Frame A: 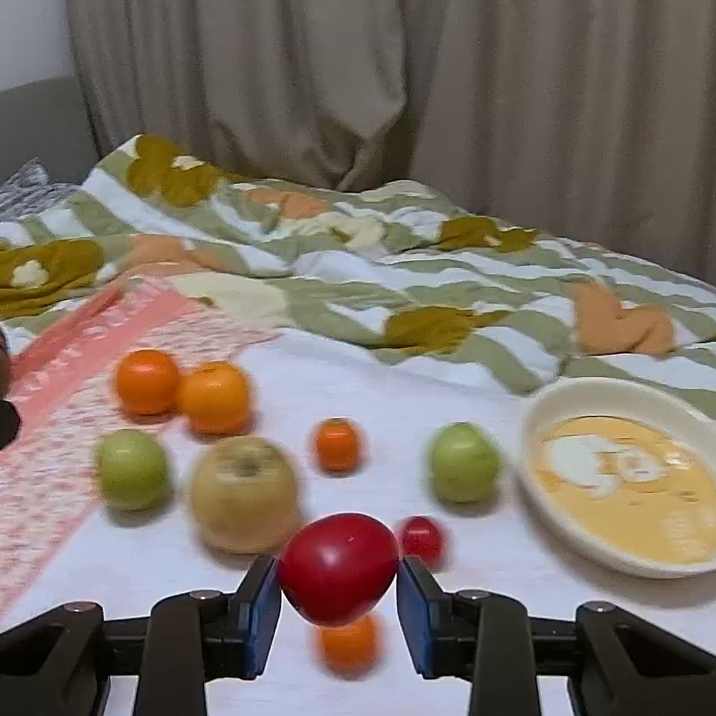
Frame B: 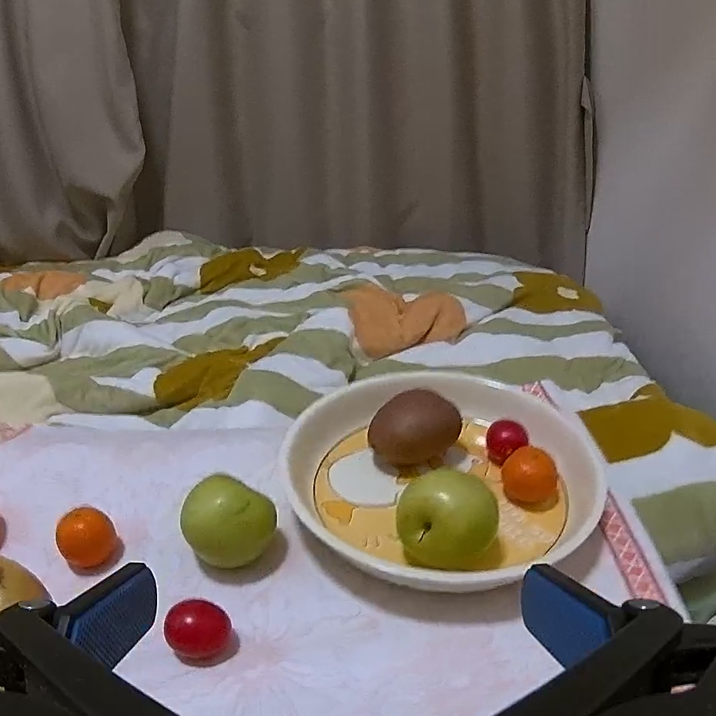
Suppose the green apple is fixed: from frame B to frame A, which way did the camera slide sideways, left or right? left
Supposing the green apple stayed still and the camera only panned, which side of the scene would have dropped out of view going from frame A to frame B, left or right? left
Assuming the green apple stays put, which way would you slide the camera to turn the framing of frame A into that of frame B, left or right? right
